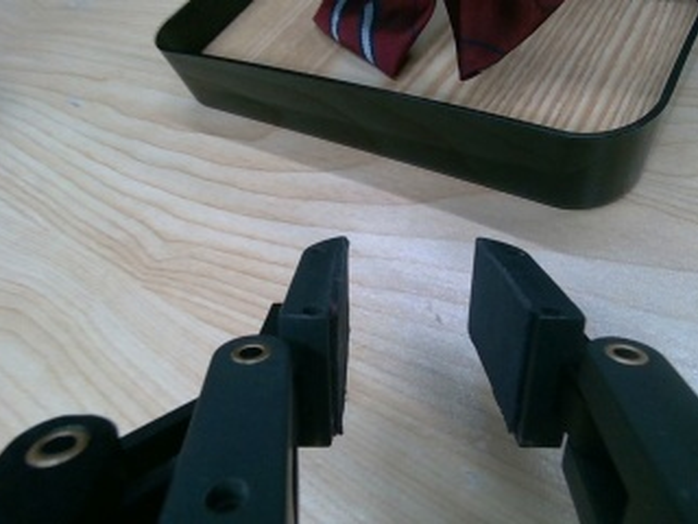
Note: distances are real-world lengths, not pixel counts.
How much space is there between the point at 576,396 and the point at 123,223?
0.592 feet

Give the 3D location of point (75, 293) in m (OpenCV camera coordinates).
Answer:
(-0.102, 0.012, 0.182)

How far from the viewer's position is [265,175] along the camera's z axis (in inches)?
7.27

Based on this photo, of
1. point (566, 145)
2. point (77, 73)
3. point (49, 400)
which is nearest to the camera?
point (566, 145)

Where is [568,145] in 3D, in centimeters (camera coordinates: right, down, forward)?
(5.5, -2.9, 11.5)

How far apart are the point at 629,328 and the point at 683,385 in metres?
0.064

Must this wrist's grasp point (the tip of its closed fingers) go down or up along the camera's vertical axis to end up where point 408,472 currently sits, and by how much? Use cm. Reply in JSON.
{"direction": "down", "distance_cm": 4.5}

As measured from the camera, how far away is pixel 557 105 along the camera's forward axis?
147mm

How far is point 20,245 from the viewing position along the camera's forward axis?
207mm

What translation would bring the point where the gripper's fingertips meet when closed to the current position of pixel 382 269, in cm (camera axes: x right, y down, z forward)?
(-0.4, -0.4, 3.5)

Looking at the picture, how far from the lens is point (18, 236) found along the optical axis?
21.1cm

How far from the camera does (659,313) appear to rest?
11.5 centimetres

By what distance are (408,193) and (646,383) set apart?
10.8 cm

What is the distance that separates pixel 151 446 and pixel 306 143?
14.3 centimetres

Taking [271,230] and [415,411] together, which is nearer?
[415,411]

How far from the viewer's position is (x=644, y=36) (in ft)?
0.497

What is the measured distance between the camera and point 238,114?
0.209 m

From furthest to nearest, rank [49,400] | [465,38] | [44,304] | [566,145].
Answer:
[44,304]
[49,400]
[465,38]
[566,145]

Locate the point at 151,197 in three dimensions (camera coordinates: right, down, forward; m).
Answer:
(-0.081, -0.026, 0.198)

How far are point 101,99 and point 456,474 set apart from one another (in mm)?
252

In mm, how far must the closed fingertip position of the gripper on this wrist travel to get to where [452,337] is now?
26

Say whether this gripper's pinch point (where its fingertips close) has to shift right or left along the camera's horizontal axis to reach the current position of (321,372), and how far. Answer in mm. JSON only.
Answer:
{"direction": "left", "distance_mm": 19}

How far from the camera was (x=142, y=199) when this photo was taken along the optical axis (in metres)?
0.199

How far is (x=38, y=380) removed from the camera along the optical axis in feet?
0.541

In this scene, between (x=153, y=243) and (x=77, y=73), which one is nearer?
(x=153, y=243)

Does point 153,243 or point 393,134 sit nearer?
point 393,134

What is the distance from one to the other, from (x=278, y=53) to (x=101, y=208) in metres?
0.101
